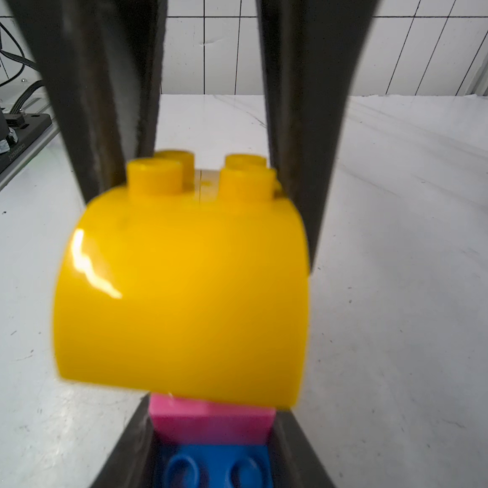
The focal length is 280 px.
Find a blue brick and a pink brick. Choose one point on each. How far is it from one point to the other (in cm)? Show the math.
Blue brick: at (198, 472), depth ≈ 7.1 cm
Pink brick: at (189, 421), depth ≈ 6.8 cm
Gap across the image ≈ 1.3 cm
Depth gap = 7.1 - 6.8 = 0.3 cm
Distance = √(gap across the image² + depth gap²) = √(1.3² + 0.3²) = 1.3 cm
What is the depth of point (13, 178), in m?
0.268
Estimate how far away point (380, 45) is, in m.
0.508
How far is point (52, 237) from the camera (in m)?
0.207
